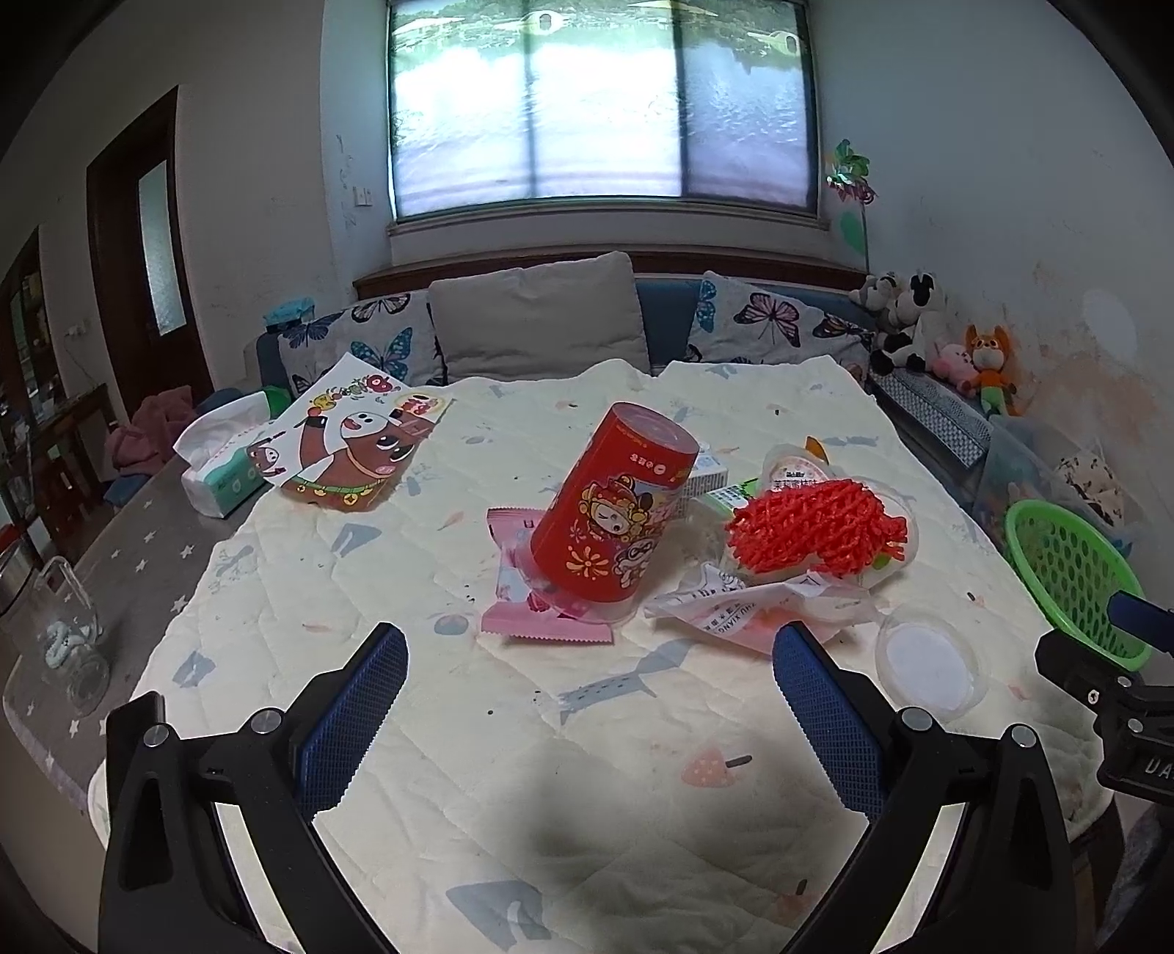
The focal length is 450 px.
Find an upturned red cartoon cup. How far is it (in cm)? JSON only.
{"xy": [617, 507], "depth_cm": 24.4}
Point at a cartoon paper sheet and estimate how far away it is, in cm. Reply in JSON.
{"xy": [345, 441], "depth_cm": 47.4}
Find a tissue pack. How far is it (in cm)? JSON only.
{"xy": [221, 463], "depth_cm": 40.6}
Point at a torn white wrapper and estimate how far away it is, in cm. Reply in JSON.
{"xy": [749, 606], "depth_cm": 22.6}
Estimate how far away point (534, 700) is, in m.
0.244
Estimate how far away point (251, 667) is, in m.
0.248
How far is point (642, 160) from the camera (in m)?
1.622
